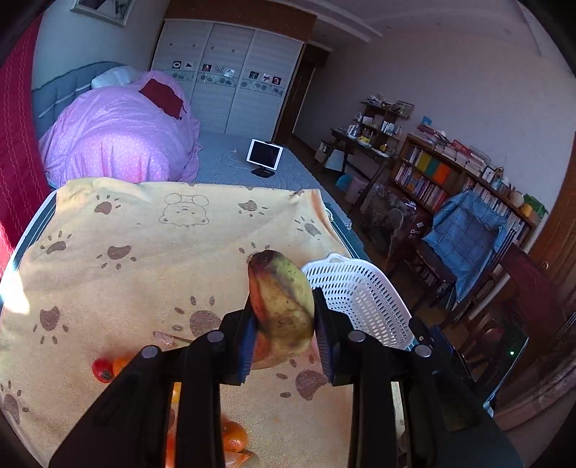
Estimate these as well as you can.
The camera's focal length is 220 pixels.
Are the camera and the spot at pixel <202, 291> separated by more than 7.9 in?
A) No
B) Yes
B) Yes
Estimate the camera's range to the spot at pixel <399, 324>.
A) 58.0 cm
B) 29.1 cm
B) 29.1 cm
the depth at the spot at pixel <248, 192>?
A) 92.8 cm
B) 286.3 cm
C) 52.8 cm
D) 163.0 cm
C) 52.8 cm
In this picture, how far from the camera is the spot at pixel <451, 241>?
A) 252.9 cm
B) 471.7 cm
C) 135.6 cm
C) 135.6 cm
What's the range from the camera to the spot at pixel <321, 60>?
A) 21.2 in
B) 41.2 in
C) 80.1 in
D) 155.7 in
D) 155.7 in
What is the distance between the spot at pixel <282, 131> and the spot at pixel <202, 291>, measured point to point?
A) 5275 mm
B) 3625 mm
A) 5275 mm
